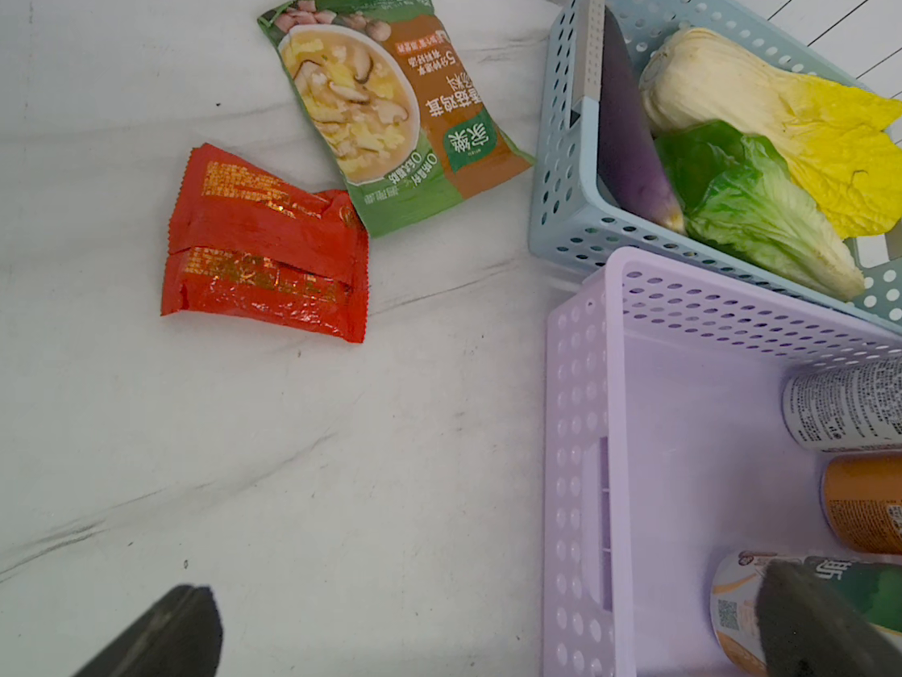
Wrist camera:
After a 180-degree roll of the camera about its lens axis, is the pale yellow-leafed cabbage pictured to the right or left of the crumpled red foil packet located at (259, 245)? left
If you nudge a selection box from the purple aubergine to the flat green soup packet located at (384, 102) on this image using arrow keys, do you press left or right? left
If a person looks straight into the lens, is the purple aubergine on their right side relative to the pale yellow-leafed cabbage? yes
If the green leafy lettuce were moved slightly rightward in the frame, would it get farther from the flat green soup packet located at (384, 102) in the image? yes
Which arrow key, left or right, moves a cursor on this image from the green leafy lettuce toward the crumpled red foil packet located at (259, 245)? left
